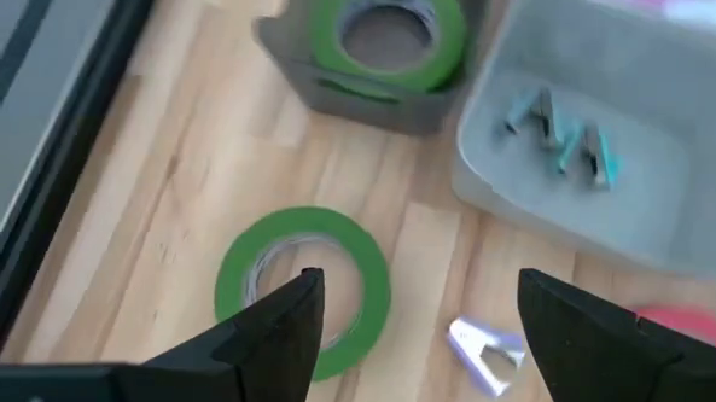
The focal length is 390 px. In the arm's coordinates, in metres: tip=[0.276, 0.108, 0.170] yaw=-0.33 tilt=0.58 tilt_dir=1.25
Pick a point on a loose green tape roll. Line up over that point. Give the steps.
Loose green tape roll: pixel (376, 290)
Spot straight below the gripper: (407, 305)
Gap right in the picture ≈ -0.021 m
Gap up in the picture ≈ 0.010 m
Picture right, in the arm's axes = (cos(yaw), sin(yaw)) = (cos(-0.33), sin(-0.33)) = (0.946, -0.324)
Picture up, in the arm's axes = (-sin(yaw), cos(yaw)) = (0.324, 0.946)
Move = gap right × picture right + gap up × picture up = -0.021 × (0.946, -0.324) + 0.010 × (0.324, 0.946) = (-0.017, 0.016) m
Target = tip + move = (0.276, 0.108) + (-0.017, 0.016) = (0.259, 0.124) m
Distance to move = √((-0.017)² + 0.016²) = 0.023 m
Lined up before moving (within 0.02 m)? 0.023 ≥ 0.02, so no
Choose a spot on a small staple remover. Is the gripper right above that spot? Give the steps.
Small staple remover: pixel (470, 338)
Spot straight below the gripper: (407, 305)
Gap right in the picture ≈ 0.043 m
Gap up in the picture ≈ -0.022 m
Picture right, in the arm's axes = (cos(yaw), sin(yaw)) = (cos(-0.33), sin(-0.33)) = (0.946, -0.324)
Picture up, in the arm's axes = (-sin(yaw), cos(yaw)) = (0.324, 0.946)
Move = gap right × picture right + gap up × picture up = 0.043 × (0.946, -0.324) + (-0.022) × (0.324, 0.946) = (0.034, -0.035) m
Target = tip + move = (0.276, 0.108) + (0.034, -0.035) = (0.310, 0.073) m
Distance to move = √(0.034² + (-0.035)²) = 0.049 m
Lined up (within 0.02 m)? 0.049 ≥ 0.02, so no
